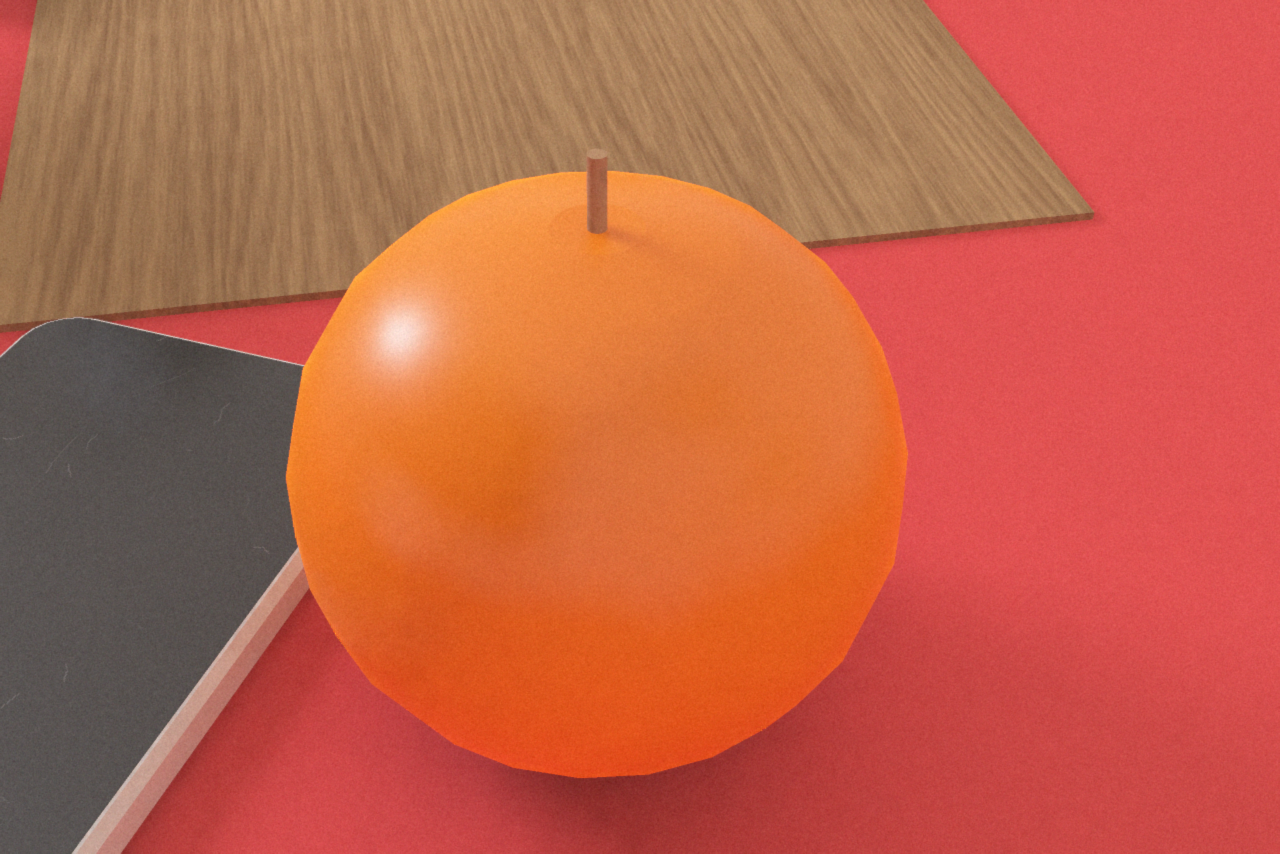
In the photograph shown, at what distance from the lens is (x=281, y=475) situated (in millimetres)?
267

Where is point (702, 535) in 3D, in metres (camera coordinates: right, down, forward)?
(0.007, 0.012, 0.185)

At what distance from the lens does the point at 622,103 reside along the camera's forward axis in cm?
38.2

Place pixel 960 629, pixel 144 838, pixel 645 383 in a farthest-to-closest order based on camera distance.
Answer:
pixel 960 629 → pixel 144 838 → pixel 645 383

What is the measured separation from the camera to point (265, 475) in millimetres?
267

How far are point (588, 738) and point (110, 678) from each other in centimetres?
7.7

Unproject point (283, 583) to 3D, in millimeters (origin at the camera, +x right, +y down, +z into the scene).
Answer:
(-54, 24, 249)

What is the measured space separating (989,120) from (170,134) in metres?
0.186

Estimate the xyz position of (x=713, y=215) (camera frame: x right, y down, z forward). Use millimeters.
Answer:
(9, -26, 206)

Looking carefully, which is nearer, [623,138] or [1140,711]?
[1140,711]

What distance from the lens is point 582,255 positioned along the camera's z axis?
195 millimetres

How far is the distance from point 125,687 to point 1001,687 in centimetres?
12.6

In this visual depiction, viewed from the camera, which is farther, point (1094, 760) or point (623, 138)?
point (623, 138)

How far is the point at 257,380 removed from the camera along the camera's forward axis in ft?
0.941

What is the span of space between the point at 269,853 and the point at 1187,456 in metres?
0.168

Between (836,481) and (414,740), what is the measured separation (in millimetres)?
78

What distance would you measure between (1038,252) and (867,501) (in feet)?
0.511

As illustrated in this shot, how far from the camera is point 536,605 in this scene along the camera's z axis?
185 mm

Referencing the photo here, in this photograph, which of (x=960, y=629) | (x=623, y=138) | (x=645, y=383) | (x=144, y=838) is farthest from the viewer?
(x=623, y=138)

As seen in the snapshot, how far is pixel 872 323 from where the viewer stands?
1.040 feet

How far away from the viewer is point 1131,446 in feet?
0.947

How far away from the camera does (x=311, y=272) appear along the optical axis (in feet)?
1.068
